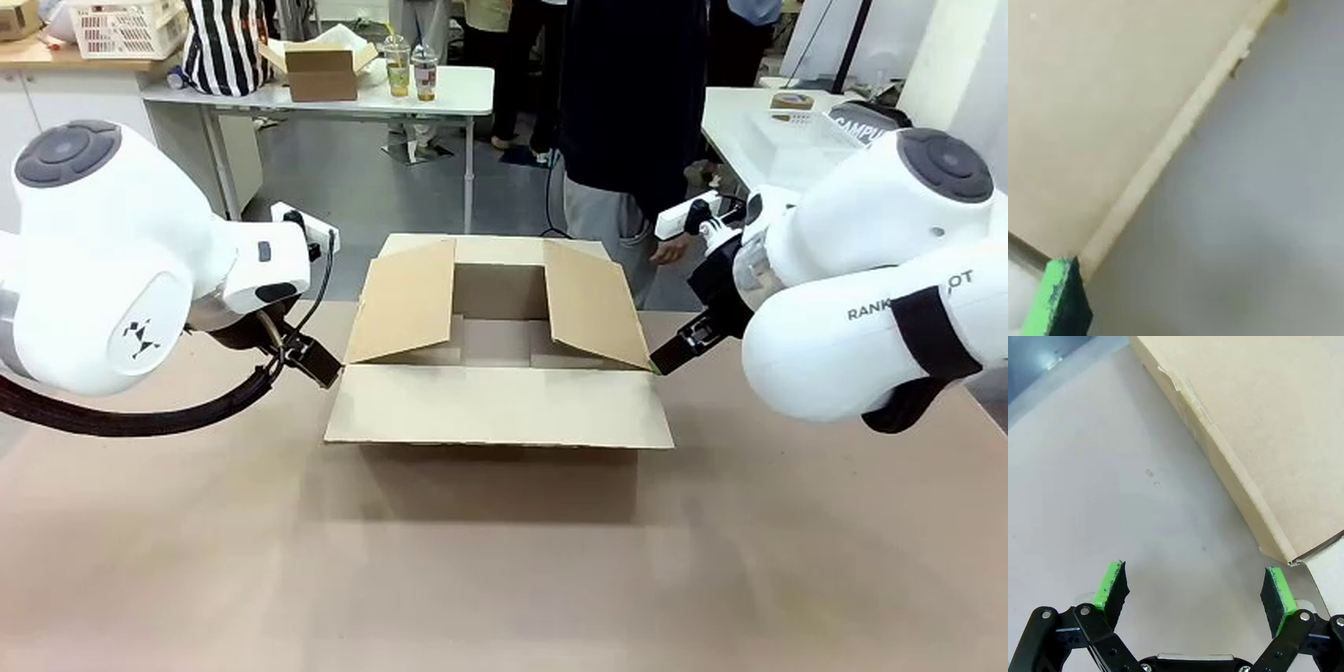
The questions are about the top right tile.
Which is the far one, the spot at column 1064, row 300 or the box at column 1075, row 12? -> The box at column 1075, row 12
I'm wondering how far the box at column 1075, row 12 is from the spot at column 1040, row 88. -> 2.4 centimeters
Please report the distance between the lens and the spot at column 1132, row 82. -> 15.5 centimeters
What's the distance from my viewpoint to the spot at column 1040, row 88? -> 14.8 centimeters
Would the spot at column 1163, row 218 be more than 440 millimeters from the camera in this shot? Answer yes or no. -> No
